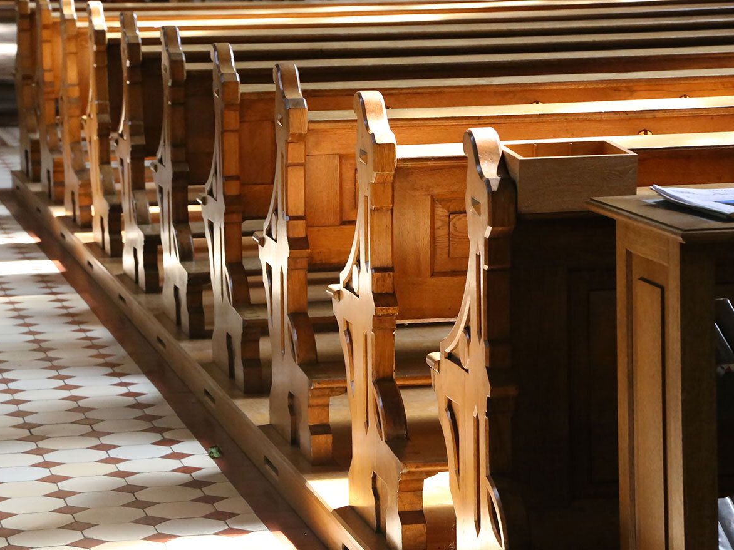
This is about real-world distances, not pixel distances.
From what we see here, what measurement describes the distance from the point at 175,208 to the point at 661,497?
6.49m

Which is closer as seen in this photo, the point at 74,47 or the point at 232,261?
the point at 232,261

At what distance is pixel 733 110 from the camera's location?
7164 millimetres

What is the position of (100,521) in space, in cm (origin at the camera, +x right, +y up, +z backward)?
(-82, -76, -705)

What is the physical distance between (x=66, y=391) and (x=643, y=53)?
9.46 feet

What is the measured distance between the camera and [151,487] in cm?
760

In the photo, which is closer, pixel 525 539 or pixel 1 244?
pixel 525 539

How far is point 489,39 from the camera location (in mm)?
11578

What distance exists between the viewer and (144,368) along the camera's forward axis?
10.3 m

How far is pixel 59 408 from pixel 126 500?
1.92m

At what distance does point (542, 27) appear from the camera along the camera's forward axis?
40.3 ft

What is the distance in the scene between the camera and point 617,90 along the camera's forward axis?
28.0 ft

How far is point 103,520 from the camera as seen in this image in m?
7.07

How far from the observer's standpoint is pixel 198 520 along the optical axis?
7.06 m

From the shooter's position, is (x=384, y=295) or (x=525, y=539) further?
(x=384, y=295)

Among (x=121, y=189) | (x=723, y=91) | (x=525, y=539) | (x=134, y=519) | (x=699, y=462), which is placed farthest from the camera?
(x=121, y=189)

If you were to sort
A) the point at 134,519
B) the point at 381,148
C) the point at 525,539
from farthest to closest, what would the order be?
1. the point at 134,519
2. the point at 381,148
3. the point at 525,539

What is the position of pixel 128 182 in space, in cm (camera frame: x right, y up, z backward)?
(-122, 47, -1173)

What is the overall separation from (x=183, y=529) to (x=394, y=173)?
1.57m

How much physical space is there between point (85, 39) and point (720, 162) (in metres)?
8.59

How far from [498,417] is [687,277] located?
128 centimetres

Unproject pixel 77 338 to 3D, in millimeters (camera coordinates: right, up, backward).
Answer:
(-1416, -310, -11266)

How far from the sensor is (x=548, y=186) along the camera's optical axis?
459cm
